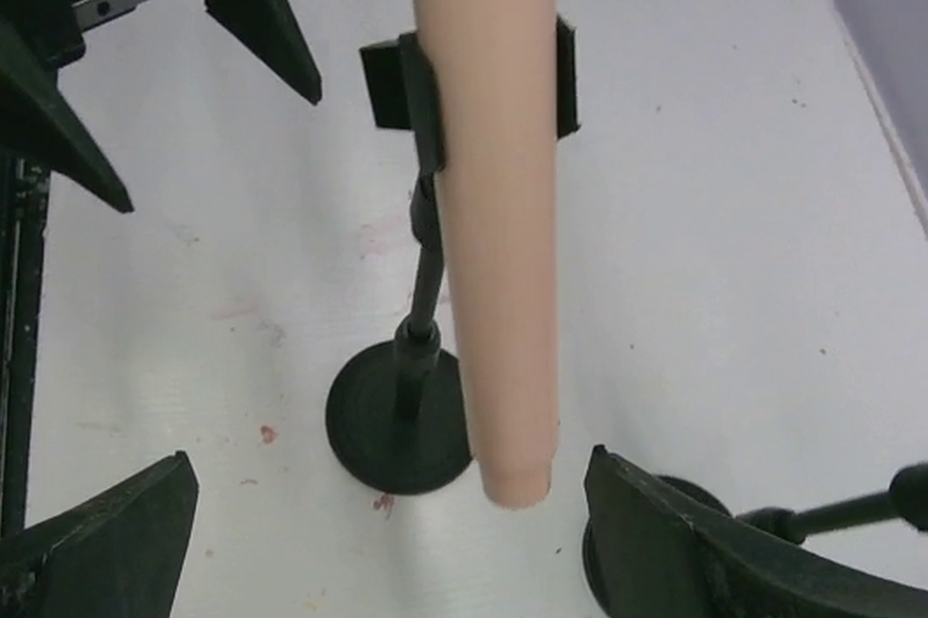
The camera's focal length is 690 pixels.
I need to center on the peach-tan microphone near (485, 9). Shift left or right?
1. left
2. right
2. right

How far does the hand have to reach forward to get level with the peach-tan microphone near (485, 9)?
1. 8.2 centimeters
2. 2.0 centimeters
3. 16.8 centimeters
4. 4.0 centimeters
1. 8.2 centimeters

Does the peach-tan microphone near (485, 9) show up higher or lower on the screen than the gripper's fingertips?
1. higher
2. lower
1. higher

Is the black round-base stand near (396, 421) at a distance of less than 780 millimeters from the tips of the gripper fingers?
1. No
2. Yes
2. Yes

